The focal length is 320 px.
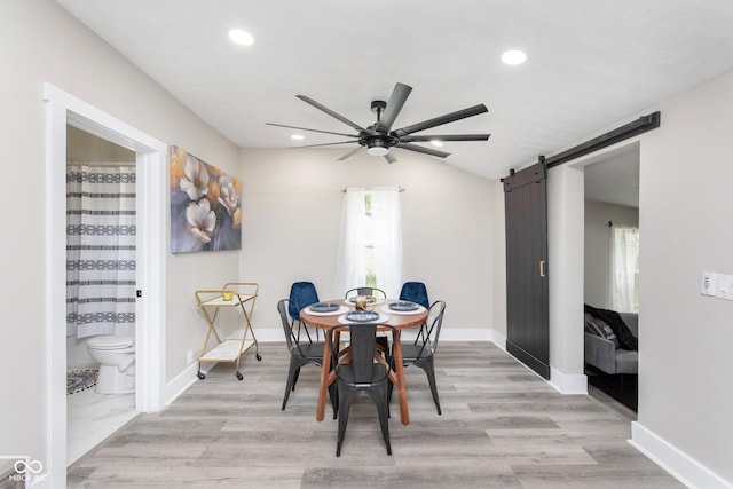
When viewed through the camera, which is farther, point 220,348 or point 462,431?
point 220,348

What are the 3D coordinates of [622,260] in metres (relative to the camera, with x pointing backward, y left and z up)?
(-5.01, -4.02, -0.25)

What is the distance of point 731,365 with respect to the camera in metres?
1.68

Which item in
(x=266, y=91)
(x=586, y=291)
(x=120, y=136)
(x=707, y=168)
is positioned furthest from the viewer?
(x=586, y=291)

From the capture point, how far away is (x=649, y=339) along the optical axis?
2.16 m

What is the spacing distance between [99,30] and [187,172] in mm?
1202

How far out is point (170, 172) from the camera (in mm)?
2746

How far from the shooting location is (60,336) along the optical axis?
1.72 meters

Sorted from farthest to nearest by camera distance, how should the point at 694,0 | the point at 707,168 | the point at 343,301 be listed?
1. the point at 343,301
2. the point at 707,168
3. the point at 694,0

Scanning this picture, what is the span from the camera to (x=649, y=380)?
215 centimetres

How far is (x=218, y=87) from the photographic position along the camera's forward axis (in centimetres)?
262

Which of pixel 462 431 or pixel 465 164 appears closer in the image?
pixel 462 431

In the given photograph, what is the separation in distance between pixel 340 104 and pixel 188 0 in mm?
1366

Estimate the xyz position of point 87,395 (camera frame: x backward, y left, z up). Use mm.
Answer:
(-2861, 2500, -1355)

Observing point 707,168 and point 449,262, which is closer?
point 707,168

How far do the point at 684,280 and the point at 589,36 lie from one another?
1.53 m

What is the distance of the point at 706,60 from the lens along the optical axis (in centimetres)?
165

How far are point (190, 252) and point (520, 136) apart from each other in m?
3.36

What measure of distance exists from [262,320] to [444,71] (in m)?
3.76

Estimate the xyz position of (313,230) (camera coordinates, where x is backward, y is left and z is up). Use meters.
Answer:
(-4.50, 0.75, 0.19)

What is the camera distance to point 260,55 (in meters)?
2.13

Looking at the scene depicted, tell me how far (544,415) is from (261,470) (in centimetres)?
219

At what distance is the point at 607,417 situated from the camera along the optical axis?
8.46 ft
